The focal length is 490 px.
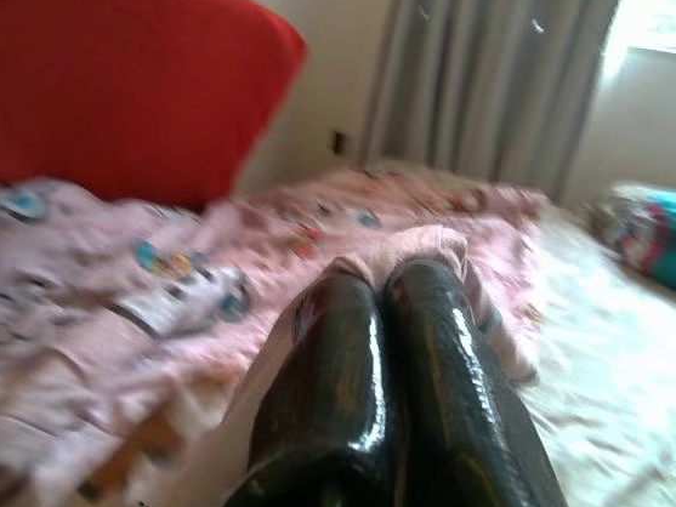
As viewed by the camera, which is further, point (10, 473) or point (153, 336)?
point (153, 336)

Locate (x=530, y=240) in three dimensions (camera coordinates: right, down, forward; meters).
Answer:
(0.457, -0.030, 1.144)

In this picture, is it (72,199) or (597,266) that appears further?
(597,266)

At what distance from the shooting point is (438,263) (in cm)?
9.0

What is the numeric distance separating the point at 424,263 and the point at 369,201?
42.83 inches

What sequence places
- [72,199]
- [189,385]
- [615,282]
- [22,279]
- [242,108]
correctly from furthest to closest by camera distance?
[615,282] > [242,108] > [72,199] > [22,279] > [189,385]

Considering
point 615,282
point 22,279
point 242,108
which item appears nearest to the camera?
point 22,279

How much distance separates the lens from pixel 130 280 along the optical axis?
61.4 cm

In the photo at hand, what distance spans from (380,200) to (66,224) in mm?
732

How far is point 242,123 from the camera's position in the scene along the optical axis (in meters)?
0.918

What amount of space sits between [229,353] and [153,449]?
14.5cm

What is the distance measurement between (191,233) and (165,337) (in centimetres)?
28.9

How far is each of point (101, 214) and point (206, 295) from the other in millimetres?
218

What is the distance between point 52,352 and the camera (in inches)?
18.53

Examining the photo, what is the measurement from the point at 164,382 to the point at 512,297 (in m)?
0.631

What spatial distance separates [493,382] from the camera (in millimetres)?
61

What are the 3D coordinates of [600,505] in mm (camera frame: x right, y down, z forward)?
(290, 279, 524)

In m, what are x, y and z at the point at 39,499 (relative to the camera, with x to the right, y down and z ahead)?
(-0.248, 0.204, 0.399)

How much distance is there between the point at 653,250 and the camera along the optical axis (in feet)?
3.654

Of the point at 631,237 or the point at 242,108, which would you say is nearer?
the point at 242,108

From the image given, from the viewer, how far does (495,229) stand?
3.846 feet

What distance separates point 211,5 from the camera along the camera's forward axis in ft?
2.527

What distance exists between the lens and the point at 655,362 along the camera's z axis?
32.42 inches
